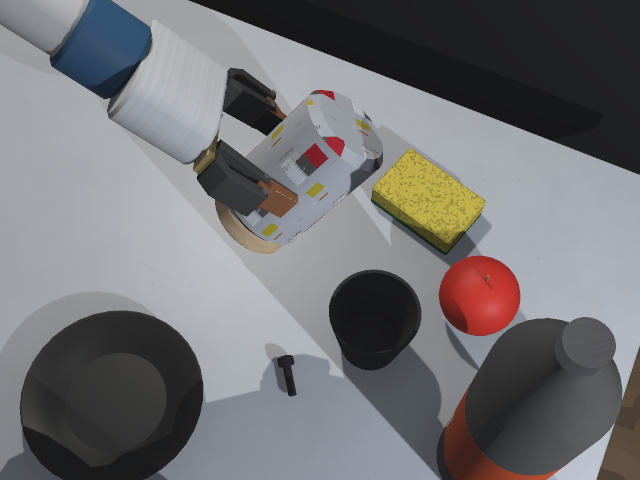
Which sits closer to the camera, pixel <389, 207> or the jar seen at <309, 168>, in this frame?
Pixel <389, 207> and the jar seen at <309, 168> differ in depth, and the closer of them is the jar seen at <309, 168>.
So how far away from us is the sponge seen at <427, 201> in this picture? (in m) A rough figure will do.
The camera is separated from the sponge seen at <427, 201> by 0.84m.
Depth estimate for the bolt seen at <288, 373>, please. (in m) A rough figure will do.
In camera coordinates, the bolt seen at <288, 373> has a depth of 0.78m.
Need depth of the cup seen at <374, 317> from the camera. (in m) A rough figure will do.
In this image, the depth of the cup seen at <374, 317> is roughly 0.81m.
